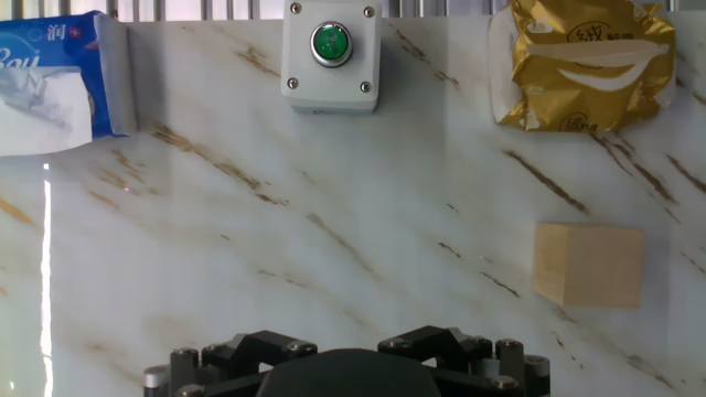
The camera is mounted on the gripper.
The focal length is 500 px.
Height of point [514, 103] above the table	3.0 centimetres
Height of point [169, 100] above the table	0.0 centimetres
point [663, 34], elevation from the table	5.1 centimetres
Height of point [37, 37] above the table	4.7 centimetres
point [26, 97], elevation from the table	4.2 centimetres
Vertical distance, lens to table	42.4 centimetres
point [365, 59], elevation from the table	7.3 centimetres
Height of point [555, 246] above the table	4.0 centimetres
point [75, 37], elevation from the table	4.5 centimetres
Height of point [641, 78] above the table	5.3 centimetres
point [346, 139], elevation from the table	0.0 centimetres
